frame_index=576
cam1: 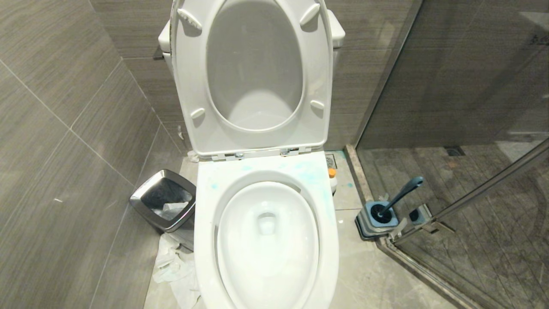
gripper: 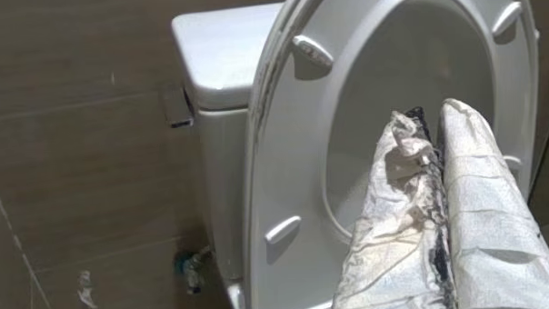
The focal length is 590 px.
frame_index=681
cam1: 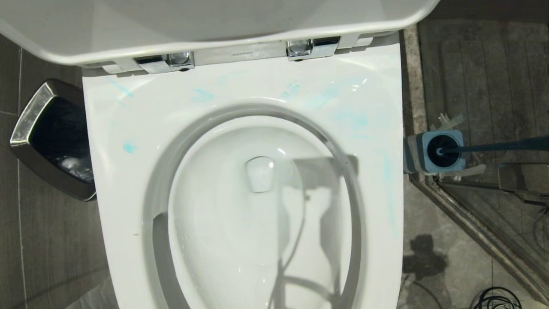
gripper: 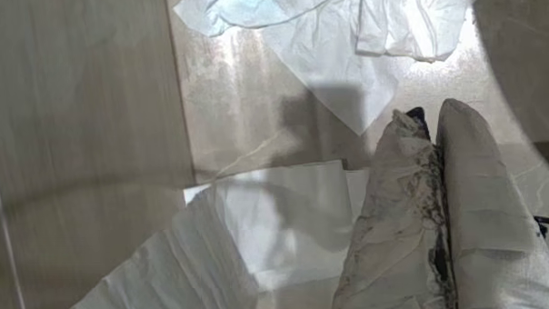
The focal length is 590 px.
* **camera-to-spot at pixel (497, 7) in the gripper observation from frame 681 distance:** 50.5 centimetres
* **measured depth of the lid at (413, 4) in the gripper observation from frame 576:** 57.3 centimetres
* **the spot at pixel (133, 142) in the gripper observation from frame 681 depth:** 47.0 centimetres
